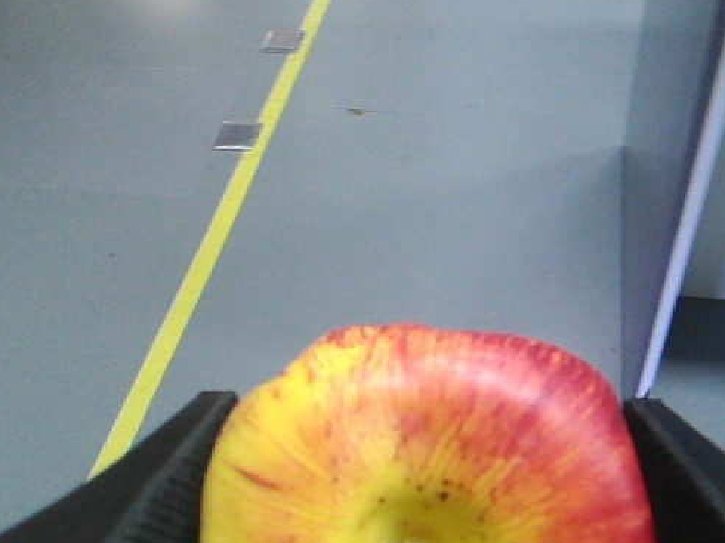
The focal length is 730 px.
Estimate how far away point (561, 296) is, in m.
1.56
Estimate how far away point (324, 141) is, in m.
1.95
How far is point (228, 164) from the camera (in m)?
1.93
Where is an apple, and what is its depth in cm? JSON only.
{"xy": [425, 484], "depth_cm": 10.0}
